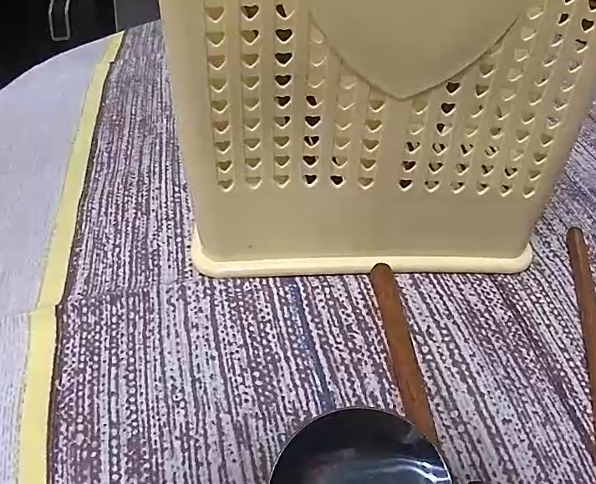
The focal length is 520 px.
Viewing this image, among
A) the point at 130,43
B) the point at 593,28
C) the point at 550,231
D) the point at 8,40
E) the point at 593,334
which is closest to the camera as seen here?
the point at 593,28

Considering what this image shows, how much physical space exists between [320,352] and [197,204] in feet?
0.208

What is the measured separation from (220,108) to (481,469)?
0.126 metres

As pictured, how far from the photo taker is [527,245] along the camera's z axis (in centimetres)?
18.5

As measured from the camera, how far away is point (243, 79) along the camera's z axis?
13.8cm

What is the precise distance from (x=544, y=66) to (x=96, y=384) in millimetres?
165

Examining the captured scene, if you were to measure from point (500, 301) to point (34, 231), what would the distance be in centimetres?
19.6

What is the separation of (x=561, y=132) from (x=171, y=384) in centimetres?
14.6

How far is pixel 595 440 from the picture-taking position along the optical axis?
0.426ft

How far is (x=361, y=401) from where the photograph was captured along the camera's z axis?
0.143 metres

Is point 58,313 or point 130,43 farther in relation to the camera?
point 130,43

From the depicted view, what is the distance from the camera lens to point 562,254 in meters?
0.198

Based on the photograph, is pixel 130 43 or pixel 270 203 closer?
pixel 270 203

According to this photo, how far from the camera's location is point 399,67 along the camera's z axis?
134 millimetres

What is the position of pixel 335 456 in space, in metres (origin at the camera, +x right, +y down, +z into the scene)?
(0.008, 0.048, 0.108)

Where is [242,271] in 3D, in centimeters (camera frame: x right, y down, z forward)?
(-1.9, 1.0, 18.1)

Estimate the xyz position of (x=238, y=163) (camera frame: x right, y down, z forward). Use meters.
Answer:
(-0.018, -0.025, 0.157)

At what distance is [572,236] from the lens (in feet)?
0.660

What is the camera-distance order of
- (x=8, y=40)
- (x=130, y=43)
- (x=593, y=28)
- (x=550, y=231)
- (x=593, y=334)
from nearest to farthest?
(x=593, y=28) → (x=593, y=334) → (x=550, y=231) → (x=130, y=43) → (x=8, y=40)

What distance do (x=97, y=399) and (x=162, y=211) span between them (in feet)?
0.303

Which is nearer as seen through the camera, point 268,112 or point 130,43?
point 268,112

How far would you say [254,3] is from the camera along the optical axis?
0.122 m

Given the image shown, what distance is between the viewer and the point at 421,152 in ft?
0.507
